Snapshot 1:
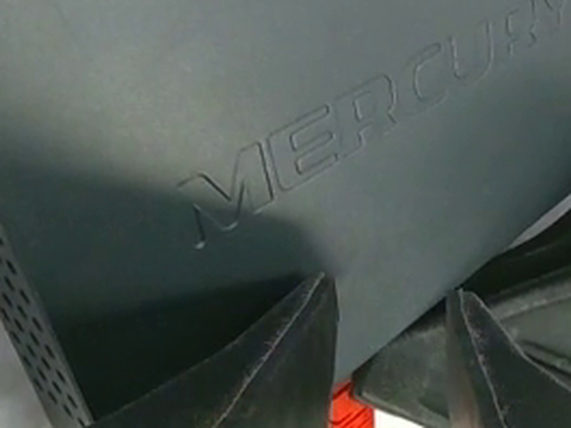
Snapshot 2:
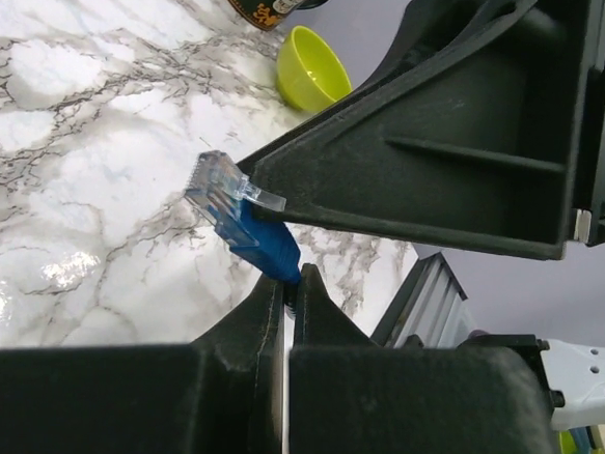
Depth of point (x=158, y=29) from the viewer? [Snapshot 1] 11.7 centimetres.
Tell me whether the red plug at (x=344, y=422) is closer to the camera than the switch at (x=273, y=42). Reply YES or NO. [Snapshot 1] NO.
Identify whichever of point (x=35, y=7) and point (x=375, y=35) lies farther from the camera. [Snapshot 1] Point (x=375, y=35).
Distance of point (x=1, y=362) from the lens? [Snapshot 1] 14.7 centimetres.
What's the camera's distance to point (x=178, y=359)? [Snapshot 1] 13.6 centimetres.
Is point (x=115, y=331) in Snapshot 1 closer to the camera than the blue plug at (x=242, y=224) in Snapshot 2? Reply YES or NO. NO.
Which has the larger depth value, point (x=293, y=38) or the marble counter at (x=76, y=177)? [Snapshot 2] Point (x=293, y=38).
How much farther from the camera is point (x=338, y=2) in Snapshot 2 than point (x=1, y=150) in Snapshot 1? 48.4 centimetres.
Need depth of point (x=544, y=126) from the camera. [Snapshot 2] 10.9 centimetres.
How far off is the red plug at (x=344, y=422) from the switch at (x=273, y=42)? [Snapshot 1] 10.4 centimetres.
